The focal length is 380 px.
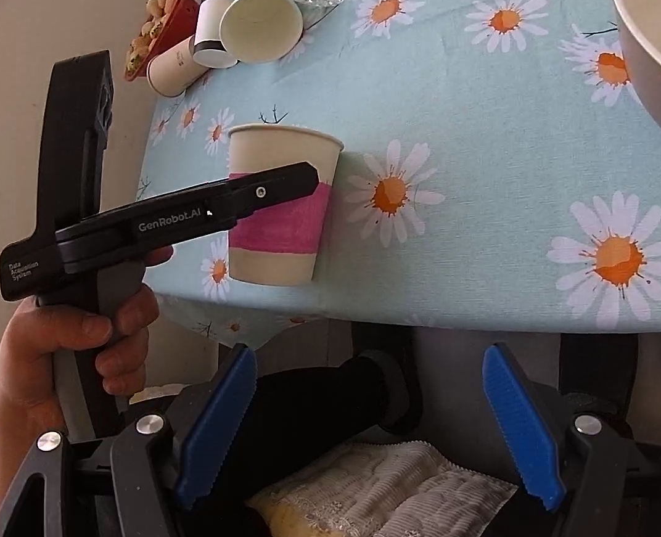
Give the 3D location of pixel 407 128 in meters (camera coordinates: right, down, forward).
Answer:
(0.046, -0.085, 0.215)

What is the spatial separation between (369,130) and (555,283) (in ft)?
0.496

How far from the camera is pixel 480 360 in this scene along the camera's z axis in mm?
566

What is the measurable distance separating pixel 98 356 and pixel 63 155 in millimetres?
104

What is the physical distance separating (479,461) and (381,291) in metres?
0.489

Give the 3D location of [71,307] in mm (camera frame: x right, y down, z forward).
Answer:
(-125, 20, 150)

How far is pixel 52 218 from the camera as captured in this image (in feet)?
0.443

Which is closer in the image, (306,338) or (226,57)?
(226,57)

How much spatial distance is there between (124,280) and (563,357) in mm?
527

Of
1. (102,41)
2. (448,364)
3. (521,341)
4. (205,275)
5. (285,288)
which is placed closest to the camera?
(285,288)

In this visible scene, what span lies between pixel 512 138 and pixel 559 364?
0.430 metres

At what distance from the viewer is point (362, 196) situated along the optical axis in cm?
23.3

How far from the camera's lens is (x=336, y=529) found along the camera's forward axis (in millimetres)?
325

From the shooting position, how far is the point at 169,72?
0.408 meters

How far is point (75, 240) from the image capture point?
5.18 inches

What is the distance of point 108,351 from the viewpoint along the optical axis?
175mm

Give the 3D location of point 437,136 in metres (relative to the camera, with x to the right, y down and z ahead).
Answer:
(0.060, -0.075, 0.201)

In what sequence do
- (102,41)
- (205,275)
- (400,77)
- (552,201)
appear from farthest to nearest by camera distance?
1. (102,41)
2. (205,275)
3. (400,77)
4. (552,201)

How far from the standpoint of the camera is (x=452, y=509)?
32.7 centimetres

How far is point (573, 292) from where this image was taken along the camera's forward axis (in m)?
0.144

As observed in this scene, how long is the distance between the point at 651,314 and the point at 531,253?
66 millimetres

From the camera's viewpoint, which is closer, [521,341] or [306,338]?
[521,341]

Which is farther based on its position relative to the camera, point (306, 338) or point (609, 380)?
point (306, 338)
